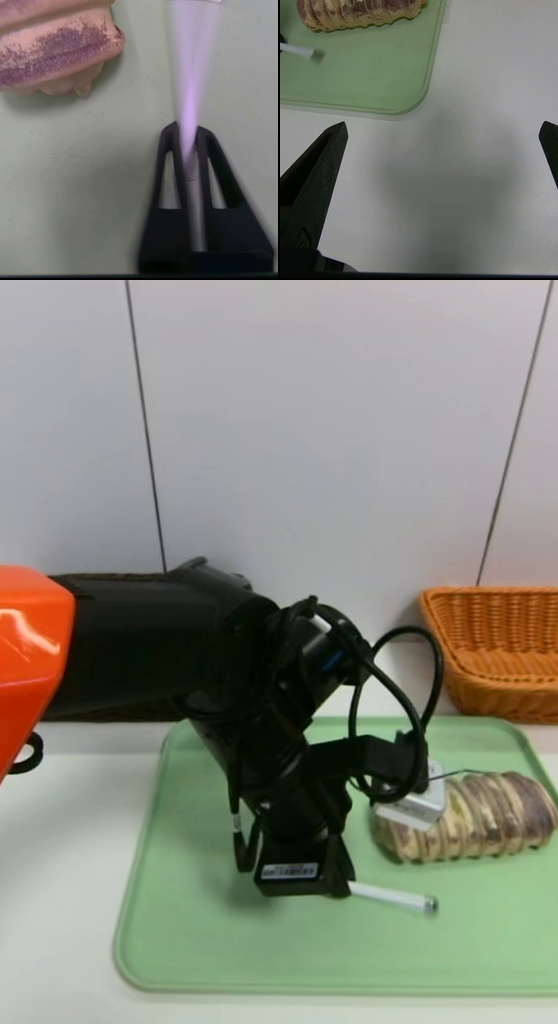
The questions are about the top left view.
Input: Point column 77, row 74 and the white pen at column 192, row 96: distance?
(1) 0.054 meters
(2) 0.027 meters
Output: (1)
Input: How far apart are point column 136, row 74 and point column 39, row 36 in real space, point to point?
(1) 0.047 meters
(2) 0.033 meters
Output: (1)
Input: Estimate depth: the white pen at column 192, row 96.
(1) 0.083 meters
(2) 0.119 meters
Output: (2)
Input: What's the distance from my viewpoint to point column 84, row 189?
(1) 0.222 meters
(2) 0.086 meters
(3) 0.357 meters
(4) 0.139 meters
Output: (4)
